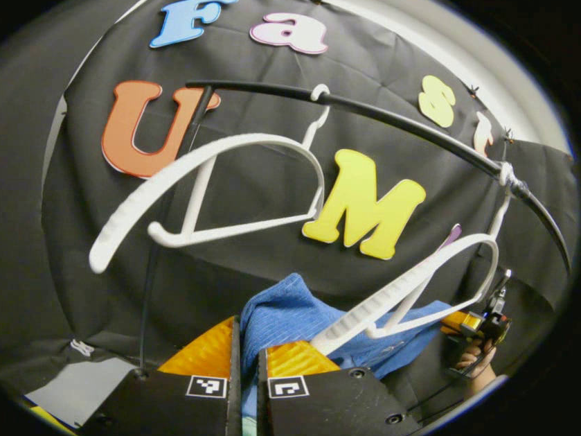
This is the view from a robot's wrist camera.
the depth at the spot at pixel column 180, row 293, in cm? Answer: It's 54 cm away.
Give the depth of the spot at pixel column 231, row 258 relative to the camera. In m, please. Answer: Around 0.53 m.
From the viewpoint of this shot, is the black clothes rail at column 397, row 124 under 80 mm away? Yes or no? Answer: no
